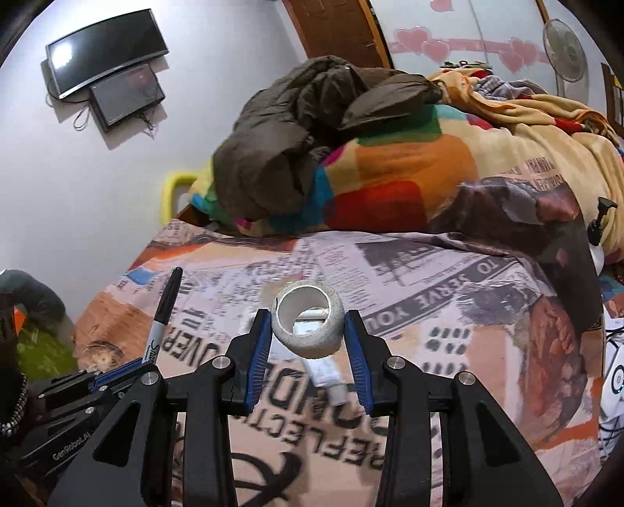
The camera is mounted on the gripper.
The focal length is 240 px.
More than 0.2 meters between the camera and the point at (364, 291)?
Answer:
Yes
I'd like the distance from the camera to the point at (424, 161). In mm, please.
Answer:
Around 307 millimeters
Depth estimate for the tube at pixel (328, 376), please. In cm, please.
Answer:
Around 18.8 centimeters
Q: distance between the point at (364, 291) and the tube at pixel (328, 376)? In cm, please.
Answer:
Around 10.0 centimeters
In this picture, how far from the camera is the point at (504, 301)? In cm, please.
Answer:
Around 17.1 centimeters
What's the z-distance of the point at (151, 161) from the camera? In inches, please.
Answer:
Around 41.4 inches
